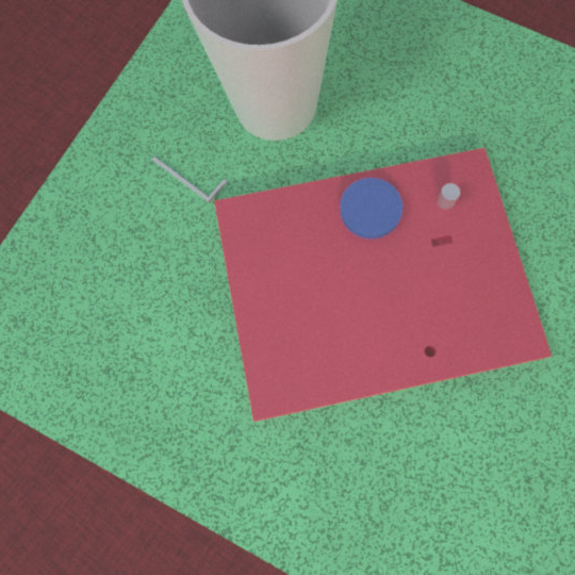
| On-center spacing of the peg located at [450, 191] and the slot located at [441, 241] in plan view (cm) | 3 cm |
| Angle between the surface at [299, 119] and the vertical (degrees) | 7 degrees |
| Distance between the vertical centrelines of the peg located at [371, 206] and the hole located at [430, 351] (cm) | 10 cm |
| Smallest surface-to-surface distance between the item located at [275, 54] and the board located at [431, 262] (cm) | 4 cm |
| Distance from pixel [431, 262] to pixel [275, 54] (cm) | 16 cm |
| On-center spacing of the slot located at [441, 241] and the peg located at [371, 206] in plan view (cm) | 5 cm |
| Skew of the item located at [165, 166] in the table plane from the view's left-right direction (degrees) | 39 degrees |
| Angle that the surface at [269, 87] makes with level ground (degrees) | 83 degrees |
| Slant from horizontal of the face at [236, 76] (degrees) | 83 degrees |
